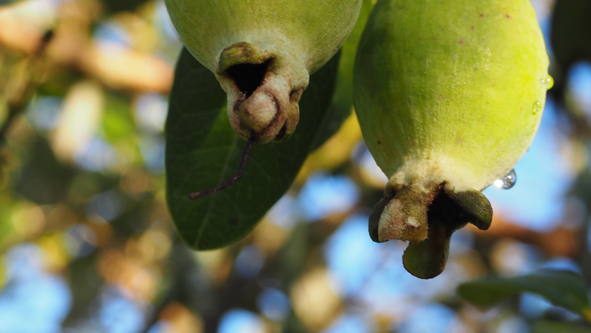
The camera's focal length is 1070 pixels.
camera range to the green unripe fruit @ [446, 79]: 16.0 centimeters.
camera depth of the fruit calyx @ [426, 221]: 15.9 centimeters.
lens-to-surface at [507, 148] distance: 16.2 centimeters.
